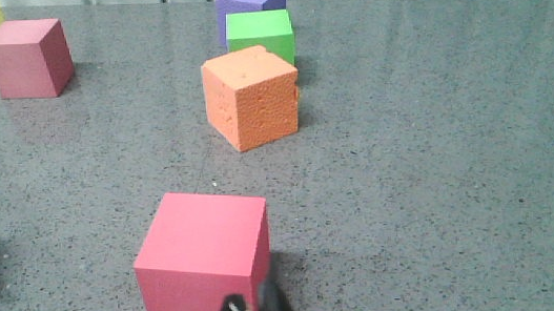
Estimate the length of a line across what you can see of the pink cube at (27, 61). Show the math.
Physical size ≈ 8.1 cm
Endpoints: (25, 20), (29, 97)
Apparent size = sqrt((29 - 25)^2 + (97 - 20)^2) = 77 px
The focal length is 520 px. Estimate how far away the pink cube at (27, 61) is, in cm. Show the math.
Distance = focal length * physical size / apparent size = 520 * 8.1 / 77 = 54.7 cm
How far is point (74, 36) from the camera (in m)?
0.665
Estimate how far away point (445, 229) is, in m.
0.355
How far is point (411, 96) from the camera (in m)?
0.494
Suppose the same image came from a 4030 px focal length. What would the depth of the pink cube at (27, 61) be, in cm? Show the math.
Distance = focal length * physical size / apparent size = 4030 * 8.1 / 77 = 423.9 cm
